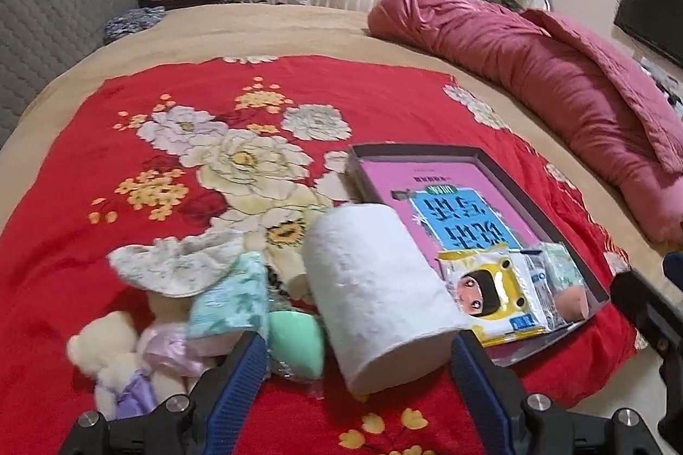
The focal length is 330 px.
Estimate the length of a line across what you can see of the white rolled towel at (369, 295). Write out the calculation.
Physical span: about 8.7 cm
Endpoints: (320, 315), (435, 271)
Span in pixels = sqrt((435 - 320)^2 + (315 - 271)^2) = 123 px
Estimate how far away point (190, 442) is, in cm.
6.3
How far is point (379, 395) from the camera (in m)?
0.235
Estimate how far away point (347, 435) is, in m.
0.208
